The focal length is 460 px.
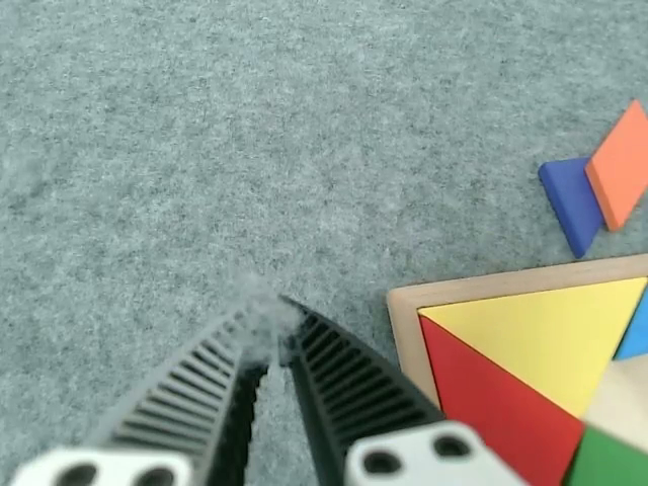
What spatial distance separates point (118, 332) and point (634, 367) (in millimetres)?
190

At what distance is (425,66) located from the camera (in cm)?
24.1

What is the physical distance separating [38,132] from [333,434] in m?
0.20

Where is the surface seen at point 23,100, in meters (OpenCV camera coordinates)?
(-0.136, -0.064, 0.216)

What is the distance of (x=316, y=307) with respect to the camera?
0.18m

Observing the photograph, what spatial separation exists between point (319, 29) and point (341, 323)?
0.524ft

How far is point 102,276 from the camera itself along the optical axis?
0.598ft

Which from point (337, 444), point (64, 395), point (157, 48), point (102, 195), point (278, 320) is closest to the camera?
point (337, 444)

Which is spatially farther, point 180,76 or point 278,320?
point 180,76

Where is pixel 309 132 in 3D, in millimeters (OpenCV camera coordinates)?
(-2, -50, 217)

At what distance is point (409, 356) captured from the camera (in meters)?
0.17

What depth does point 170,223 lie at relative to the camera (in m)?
0.19

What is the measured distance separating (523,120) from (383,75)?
0.07 meters

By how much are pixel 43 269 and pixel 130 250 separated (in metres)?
0.03

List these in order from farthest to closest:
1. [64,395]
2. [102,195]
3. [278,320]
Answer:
[102,195], [64,395], [278,320]

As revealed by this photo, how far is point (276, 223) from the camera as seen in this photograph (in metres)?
0.20

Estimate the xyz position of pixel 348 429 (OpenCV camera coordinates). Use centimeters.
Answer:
(0.6, 3.5, 8.4)

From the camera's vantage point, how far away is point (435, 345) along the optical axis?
16.6cm

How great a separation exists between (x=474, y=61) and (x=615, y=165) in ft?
0.29

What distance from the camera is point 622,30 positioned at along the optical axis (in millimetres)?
259

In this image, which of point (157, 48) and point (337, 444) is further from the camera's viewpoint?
point (157, 48)

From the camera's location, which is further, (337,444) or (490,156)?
(490,156)

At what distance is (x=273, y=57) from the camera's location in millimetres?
236
